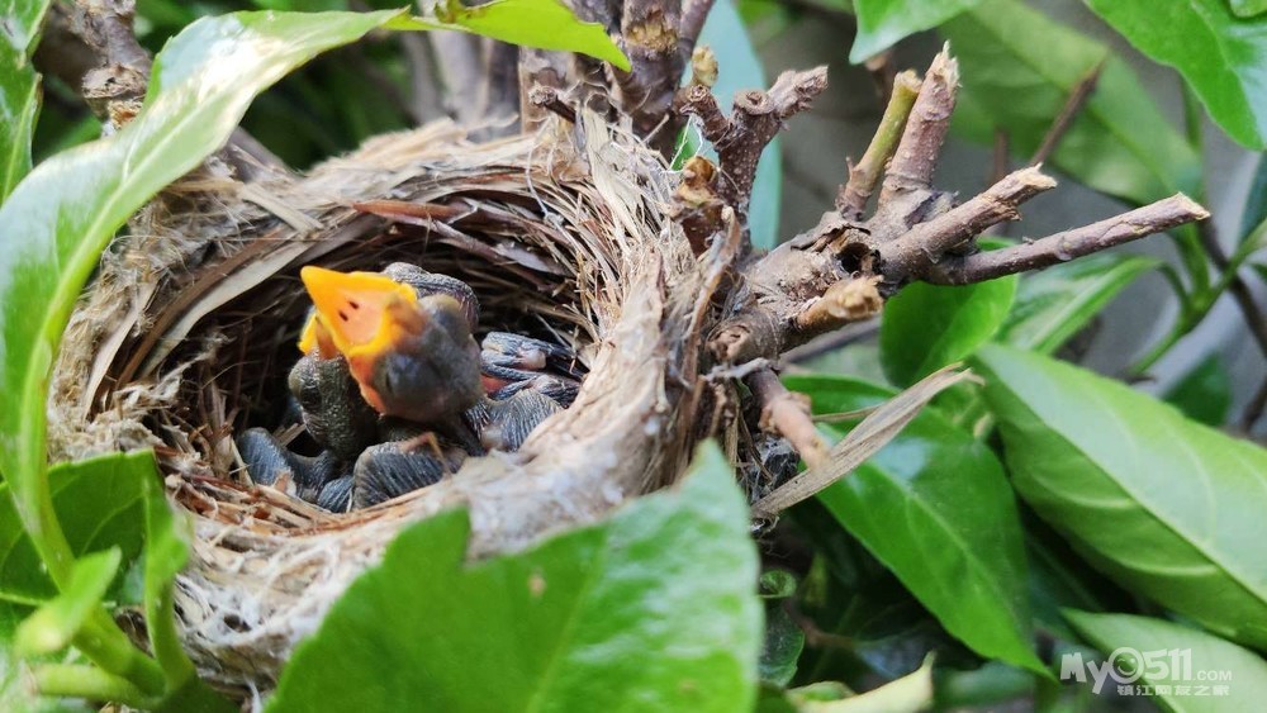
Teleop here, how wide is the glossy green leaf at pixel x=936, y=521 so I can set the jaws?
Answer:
1.1 in
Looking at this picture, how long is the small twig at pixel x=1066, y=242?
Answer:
1.7 in
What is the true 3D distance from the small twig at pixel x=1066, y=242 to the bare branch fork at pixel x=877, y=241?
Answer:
1.1 in
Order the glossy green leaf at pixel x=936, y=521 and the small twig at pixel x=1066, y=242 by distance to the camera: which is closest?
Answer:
the small twig
